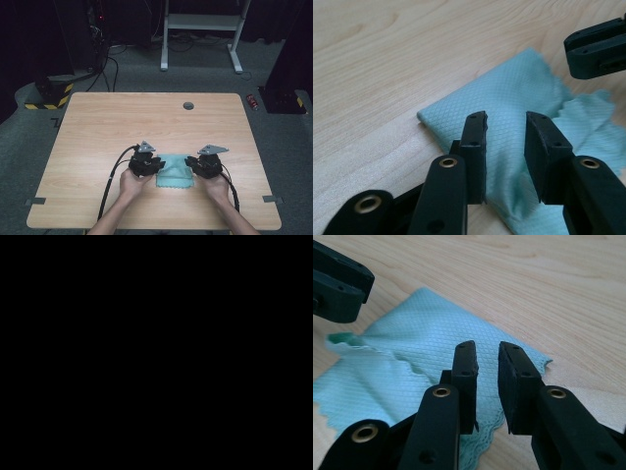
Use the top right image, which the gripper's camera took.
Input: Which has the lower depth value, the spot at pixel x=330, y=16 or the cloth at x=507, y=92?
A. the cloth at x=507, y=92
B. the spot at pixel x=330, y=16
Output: A. the cloth at x=507, y=92
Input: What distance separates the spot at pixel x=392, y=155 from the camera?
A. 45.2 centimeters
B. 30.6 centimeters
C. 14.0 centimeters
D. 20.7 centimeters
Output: C. 14.0 centimeters
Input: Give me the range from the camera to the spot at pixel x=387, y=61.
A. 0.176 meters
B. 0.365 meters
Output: A. 0.176 meters
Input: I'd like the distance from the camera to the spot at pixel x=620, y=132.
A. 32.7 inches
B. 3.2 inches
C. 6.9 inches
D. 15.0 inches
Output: C. 6.9 inches
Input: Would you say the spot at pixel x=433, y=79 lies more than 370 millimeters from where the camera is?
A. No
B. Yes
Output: A. No
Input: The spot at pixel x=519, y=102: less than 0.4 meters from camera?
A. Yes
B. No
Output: A. Yes
